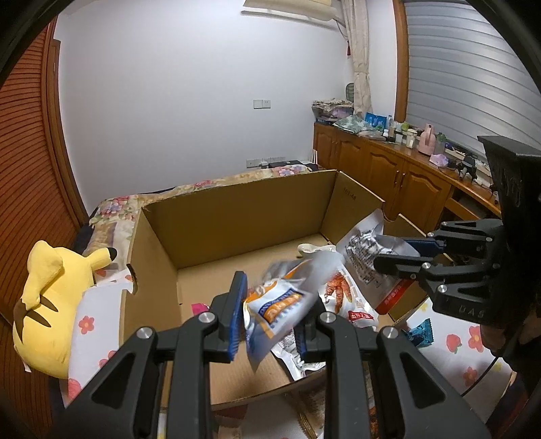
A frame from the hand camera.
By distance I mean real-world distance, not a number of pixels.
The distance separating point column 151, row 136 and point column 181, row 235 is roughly 1.71 metres.
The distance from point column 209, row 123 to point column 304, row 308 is 1.90 metres.
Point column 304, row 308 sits 0.08 metres from the camera.
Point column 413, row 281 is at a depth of 0.14 metres.
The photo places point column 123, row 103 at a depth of 1.21 metres.
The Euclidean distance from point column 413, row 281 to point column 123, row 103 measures 2.03 metres.
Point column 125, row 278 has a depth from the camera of 0.55 metres.
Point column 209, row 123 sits 1.64 metres from the camera.
